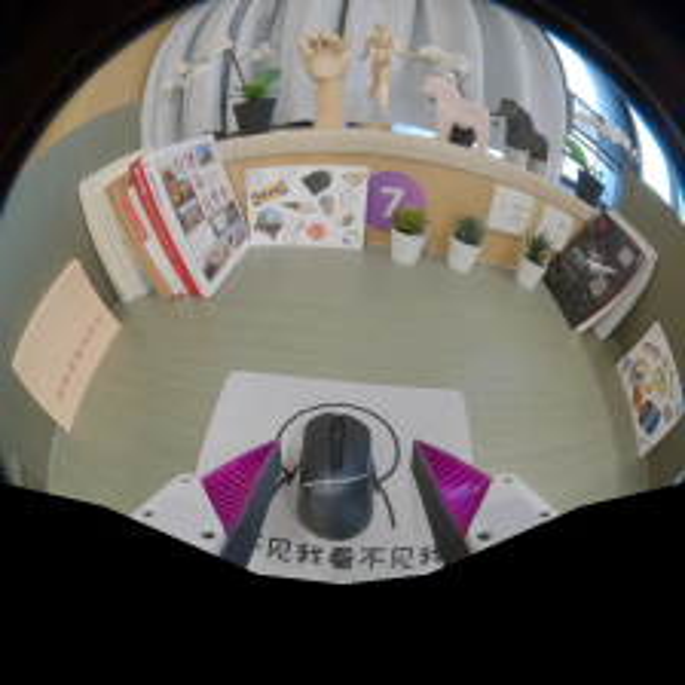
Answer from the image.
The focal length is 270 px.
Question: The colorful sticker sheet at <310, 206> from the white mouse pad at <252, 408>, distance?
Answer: Roughly 0.333 m

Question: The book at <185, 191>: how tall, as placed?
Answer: Roughly 0.219 m

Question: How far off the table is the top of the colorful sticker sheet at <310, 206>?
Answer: Roughly 0.133 m

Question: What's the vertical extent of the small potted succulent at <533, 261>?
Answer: Roughly 0.102 m

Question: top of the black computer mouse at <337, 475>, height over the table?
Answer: Roughly 0.045 m

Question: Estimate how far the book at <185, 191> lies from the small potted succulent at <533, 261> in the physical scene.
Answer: Roughly 0.583 m

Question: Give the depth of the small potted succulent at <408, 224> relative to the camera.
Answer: Roughly 0.388 m

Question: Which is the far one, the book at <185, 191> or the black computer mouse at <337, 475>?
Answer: The book

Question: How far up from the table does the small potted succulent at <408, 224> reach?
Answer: Roughly 0.086 m

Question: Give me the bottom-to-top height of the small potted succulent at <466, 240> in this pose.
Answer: Roughly 0.090 m

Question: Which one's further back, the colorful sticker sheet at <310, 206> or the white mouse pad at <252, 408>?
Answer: The colorful sticker sheet

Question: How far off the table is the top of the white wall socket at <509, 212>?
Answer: Roughly 0.154 m

